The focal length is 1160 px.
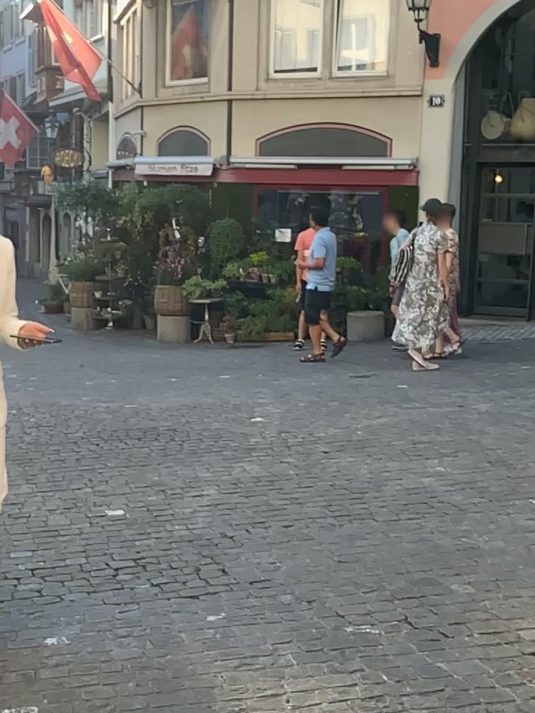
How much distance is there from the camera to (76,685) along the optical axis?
11.7 ft

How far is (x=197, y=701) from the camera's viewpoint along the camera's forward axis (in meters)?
3.43

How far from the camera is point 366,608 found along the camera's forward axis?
4.25 meters

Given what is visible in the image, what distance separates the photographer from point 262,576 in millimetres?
4661

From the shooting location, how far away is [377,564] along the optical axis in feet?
15.6
